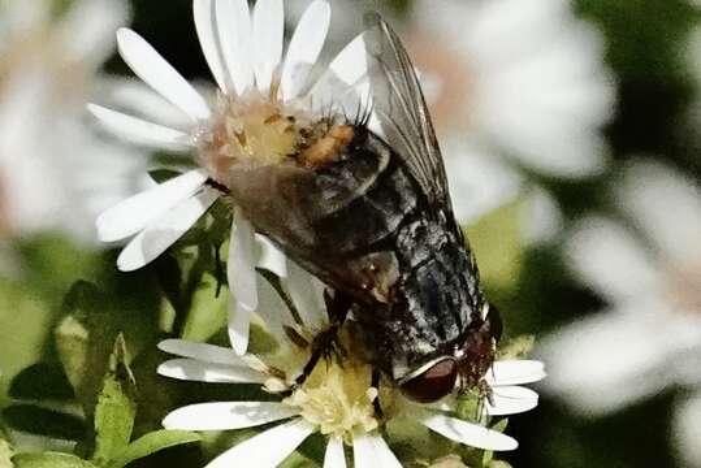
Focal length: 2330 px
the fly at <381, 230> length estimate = 1 centimeter
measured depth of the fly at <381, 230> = 7 centimeters
